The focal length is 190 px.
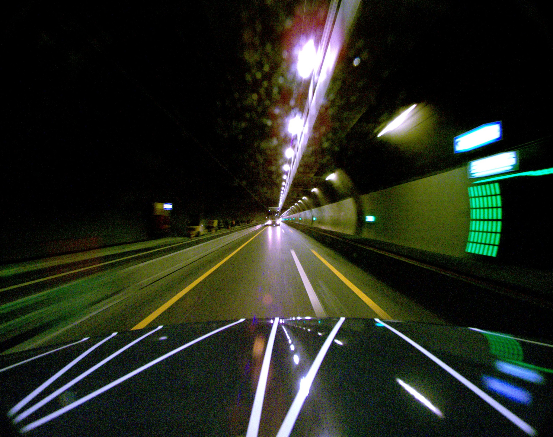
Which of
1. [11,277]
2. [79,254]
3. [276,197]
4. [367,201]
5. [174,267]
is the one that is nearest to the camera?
[174,267]

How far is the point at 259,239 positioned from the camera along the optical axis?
15.7 m

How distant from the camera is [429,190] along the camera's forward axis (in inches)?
307

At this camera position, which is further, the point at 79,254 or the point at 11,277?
the point at 79,254

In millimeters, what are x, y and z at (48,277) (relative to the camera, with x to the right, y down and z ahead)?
(-7369, 1810, 6243)

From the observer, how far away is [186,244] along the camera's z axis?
1350 cm

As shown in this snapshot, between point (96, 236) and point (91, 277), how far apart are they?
7113mm

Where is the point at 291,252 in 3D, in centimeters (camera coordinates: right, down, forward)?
(64, 152, 925)

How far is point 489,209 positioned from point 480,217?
1.41ft

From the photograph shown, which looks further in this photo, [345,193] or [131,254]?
[345,193]

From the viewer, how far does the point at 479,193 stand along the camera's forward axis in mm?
5905

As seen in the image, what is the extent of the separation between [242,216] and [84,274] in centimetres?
5052

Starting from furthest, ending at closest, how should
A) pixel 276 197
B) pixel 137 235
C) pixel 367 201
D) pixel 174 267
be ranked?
pixel 276 197
pixel 137 235
pixel 367 201
pixel 174 267

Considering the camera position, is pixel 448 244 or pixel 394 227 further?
pixel 394 227

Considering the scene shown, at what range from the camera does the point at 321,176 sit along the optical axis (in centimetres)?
1819

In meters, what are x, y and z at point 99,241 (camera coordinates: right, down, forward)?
(-10.40, 1.23, 11.33)

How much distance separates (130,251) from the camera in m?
11.2

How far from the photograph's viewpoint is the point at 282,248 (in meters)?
10.9

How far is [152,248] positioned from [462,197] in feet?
49.9

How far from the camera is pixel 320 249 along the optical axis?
9918 millimetres

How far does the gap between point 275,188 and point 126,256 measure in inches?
1345

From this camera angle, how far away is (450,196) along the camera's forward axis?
690 centimetres

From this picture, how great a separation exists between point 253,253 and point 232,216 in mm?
36240
